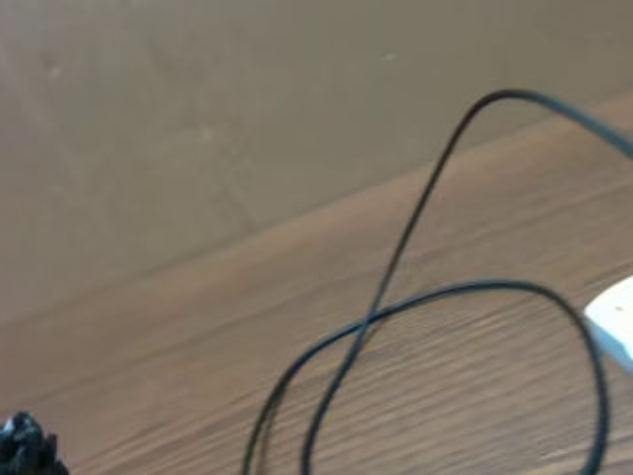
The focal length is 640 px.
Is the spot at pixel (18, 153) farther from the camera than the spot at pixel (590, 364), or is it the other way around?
The spot at pixel (18, 153) is farther.
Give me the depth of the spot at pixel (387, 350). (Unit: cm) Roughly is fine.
Estimated at 41 cm.
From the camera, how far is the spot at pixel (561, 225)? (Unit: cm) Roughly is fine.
I'd estimate 43 cm.
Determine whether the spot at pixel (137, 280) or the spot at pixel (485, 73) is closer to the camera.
Pretty sure it's the spot at pixel (485, 73).
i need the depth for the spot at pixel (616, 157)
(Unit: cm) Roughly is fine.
Roughly 48 cm.
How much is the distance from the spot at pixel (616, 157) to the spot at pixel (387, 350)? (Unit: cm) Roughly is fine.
Straight line: 24 cm.
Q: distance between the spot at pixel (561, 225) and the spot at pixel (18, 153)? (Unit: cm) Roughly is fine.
roughly 52 cm
